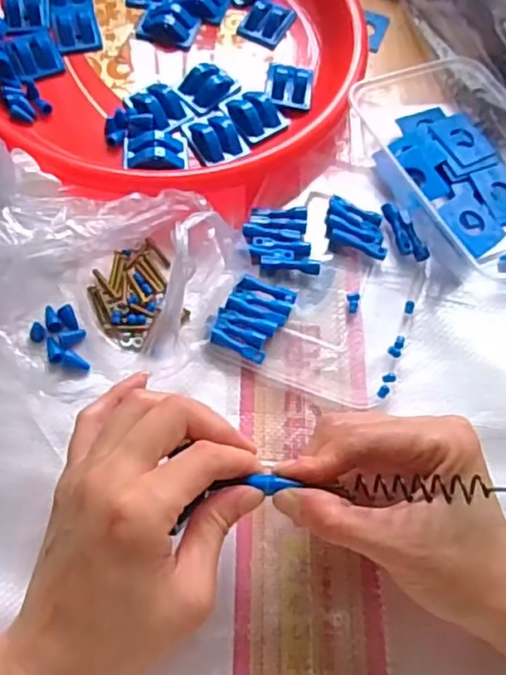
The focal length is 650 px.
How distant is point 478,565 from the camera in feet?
0.981

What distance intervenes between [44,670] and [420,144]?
0.389m

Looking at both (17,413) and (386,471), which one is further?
(17,413)

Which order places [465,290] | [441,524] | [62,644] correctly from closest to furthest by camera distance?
[62,644]
[441,524]
[465,290]

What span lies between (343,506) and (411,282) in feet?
0.588

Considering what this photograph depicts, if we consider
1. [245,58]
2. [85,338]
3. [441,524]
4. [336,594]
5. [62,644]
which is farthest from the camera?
[245,58]

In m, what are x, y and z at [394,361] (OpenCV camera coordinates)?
(0.083, 0.013, 0.398)

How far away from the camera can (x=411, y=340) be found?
40.7cm

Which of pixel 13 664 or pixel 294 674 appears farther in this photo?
pixel 294 674

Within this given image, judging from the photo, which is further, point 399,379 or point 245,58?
point 245,58

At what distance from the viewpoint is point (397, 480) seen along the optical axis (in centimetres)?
29.8

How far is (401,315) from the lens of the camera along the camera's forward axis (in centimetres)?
41.3

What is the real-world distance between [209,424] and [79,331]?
0.411ft

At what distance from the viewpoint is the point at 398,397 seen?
39.2 centimetres

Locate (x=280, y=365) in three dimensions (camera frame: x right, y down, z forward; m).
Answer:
(0.016, 0.016, 0.389)

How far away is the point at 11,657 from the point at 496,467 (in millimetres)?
267

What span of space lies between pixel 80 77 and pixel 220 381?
10.00 inches

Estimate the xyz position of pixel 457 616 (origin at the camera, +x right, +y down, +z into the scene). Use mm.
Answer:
(88, 121, 303)

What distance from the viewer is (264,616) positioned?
33.4 cm

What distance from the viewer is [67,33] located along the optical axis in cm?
47.3

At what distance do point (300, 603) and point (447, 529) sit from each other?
0.286 ft

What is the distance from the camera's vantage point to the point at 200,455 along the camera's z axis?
28.5cm

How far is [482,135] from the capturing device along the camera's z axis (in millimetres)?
473
